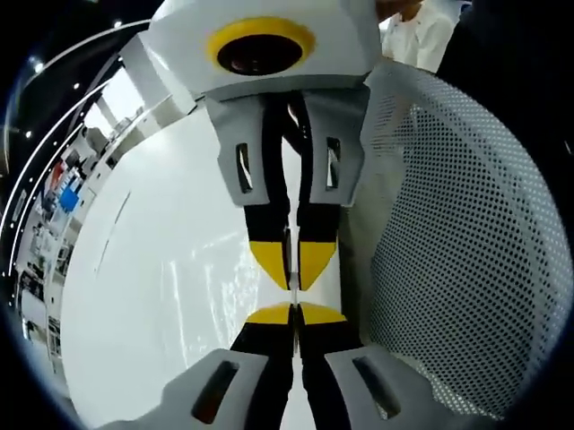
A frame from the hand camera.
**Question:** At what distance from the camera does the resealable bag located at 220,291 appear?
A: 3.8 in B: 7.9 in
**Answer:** B

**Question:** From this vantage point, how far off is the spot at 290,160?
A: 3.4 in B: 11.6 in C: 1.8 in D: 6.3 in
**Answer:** B

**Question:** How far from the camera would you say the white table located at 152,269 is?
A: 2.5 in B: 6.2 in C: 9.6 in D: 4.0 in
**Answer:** C

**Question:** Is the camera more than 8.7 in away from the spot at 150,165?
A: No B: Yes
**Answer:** B

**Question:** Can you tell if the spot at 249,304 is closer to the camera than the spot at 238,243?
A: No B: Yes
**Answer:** B

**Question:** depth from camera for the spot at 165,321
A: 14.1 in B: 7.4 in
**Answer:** B

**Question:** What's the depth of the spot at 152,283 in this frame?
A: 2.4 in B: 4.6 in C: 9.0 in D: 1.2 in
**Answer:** C

